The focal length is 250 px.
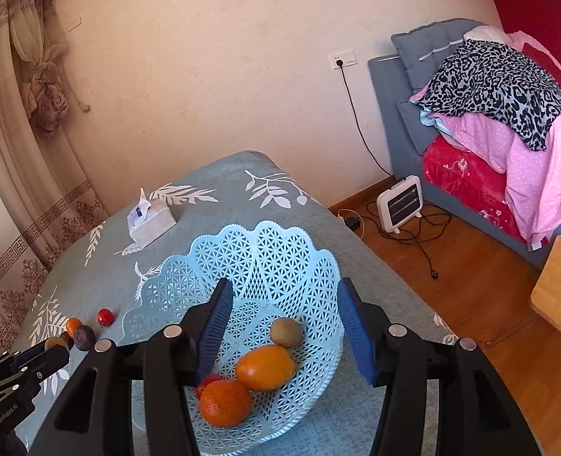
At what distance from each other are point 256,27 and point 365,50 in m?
0.664

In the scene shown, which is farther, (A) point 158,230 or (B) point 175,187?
(B) point 175,187

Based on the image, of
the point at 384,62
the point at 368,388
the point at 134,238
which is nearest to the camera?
the point at 368,388

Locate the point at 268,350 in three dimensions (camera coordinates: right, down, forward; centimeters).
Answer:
(-0.9, 8.7, 16.1)

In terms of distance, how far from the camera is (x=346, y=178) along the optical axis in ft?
4.856

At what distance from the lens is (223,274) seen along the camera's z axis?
10.24 inches

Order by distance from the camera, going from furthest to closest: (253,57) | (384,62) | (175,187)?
1. (384,62)
2. (253,57)
3. (175,187)

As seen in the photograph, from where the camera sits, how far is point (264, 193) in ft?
1.388

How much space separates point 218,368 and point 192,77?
1.219 m

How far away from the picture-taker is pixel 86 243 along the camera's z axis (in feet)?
1.830

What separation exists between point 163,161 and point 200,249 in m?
1.057

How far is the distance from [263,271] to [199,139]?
1078 millimetres

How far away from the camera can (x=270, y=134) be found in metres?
1.228

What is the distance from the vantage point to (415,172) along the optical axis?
51.71 inches

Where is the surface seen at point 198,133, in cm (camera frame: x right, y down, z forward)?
(-40.7, -46.7, 111.4)

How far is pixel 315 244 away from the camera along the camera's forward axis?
27.9cm

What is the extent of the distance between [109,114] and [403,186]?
61.61 inches

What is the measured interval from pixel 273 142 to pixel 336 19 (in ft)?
2.764

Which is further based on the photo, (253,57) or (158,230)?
(253,57)

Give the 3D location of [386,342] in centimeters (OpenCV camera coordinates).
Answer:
(3.5, 3.8, 7.1)

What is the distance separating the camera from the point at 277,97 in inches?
45.15

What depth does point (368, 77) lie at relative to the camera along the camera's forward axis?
1.216 m

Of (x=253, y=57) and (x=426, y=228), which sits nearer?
(x=253, y=57)
